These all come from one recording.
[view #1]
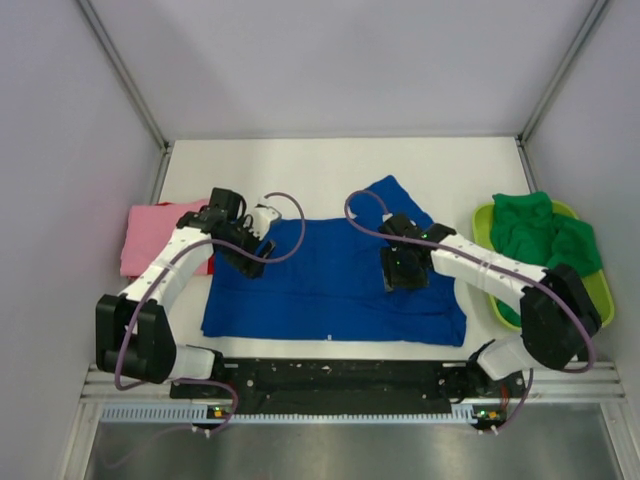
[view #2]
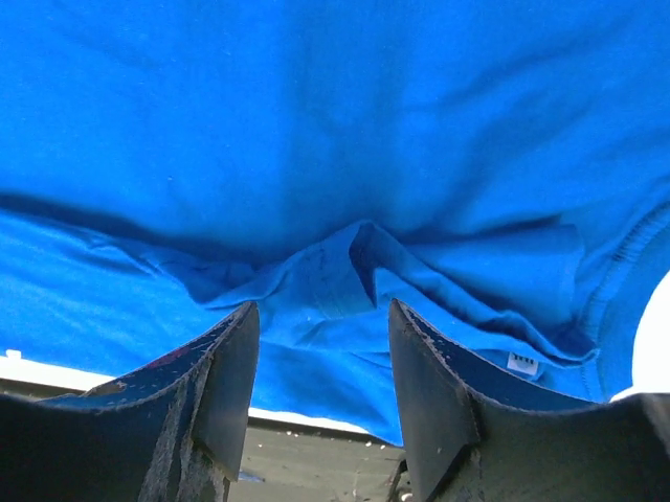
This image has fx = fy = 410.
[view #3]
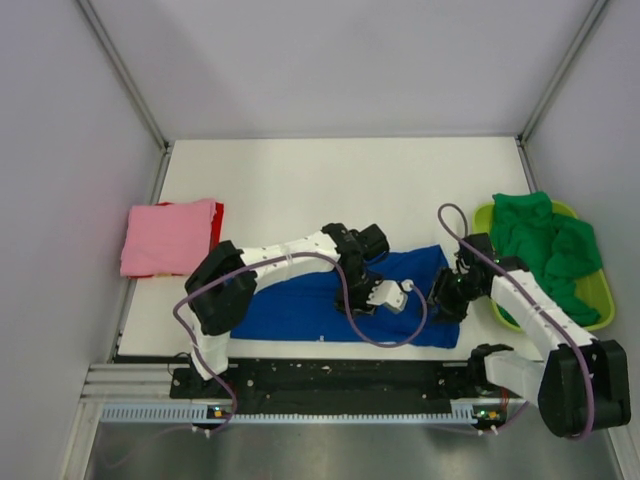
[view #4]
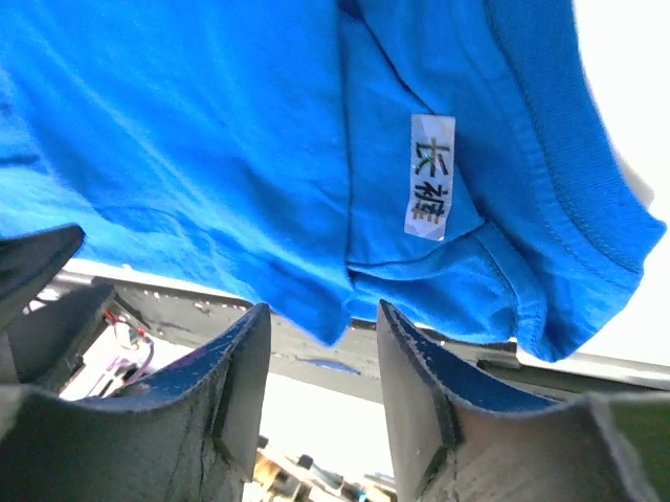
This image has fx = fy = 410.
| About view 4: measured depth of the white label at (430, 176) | 13 cm |
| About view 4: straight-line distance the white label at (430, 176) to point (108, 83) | 13 cm |
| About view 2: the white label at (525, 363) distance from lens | 21 cm |
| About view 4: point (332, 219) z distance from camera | 16 cm |
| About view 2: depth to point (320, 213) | 18 cm |
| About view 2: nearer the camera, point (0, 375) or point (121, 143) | Point (121, 143) |
